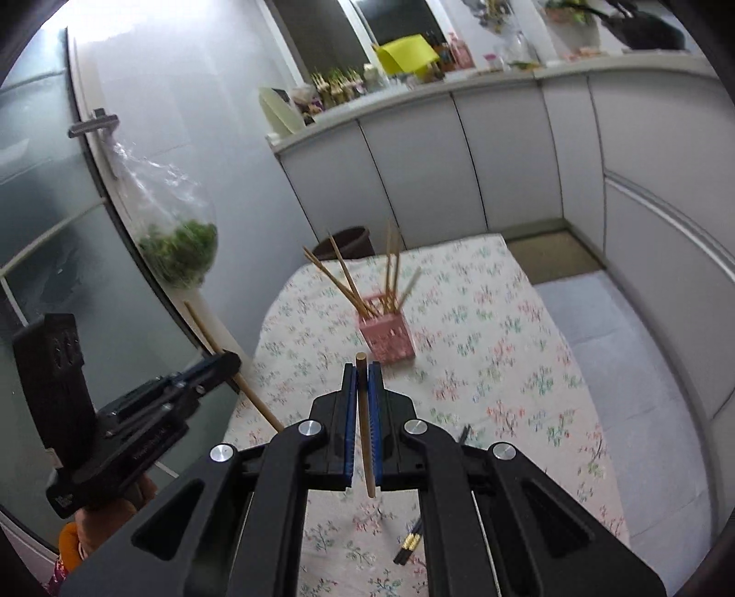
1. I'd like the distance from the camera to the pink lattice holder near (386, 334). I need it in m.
0.447 m
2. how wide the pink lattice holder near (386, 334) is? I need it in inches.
2.8 in
